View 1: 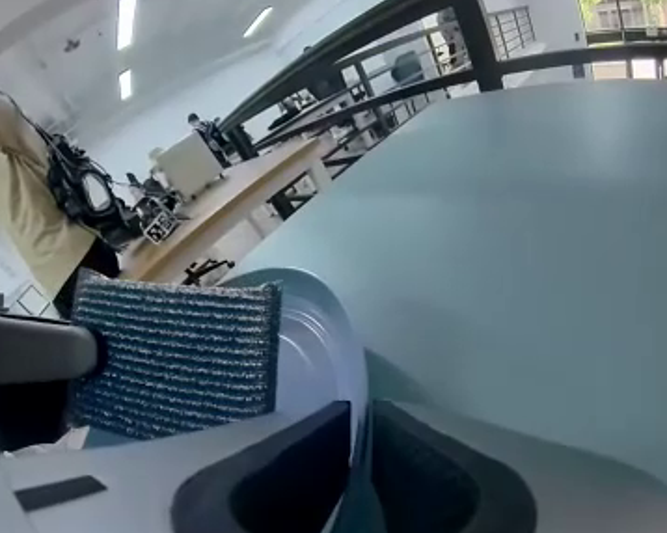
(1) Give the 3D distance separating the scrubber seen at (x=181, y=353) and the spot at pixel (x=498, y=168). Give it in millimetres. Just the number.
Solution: 296
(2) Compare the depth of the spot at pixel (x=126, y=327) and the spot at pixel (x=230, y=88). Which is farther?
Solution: spot at pixel (x=230, y=88)
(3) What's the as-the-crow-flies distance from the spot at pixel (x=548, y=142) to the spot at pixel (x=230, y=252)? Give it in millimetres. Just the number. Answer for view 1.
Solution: 3038
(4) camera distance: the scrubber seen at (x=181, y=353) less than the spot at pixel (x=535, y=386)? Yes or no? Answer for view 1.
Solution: No.
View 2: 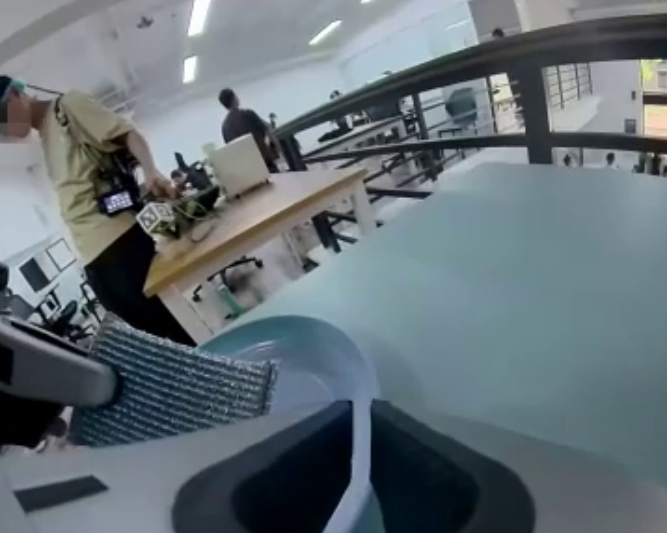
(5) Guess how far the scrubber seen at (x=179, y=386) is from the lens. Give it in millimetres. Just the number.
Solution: 161
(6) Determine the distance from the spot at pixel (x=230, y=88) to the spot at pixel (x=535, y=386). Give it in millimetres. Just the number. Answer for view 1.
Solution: 6499
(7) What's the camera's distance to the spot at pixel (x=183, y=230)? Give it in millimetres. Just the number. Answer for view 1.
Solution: 829
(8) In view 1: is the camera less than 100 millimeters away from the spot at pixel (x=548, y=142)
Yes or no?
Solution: No.
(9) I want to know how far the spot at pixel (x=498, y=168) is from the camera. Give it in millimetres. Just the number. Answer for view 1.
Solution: 240
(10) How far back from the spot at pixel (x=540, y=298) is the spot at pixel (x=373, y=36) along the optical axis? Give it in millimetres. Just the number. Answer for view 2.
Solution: 4728
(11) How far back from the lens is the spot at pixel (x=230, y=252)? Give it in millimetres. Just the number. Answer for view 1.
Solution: 2959
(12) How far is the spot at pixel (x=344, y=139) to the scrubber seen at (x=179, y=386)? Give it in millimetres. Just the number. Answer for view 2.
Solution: 2142
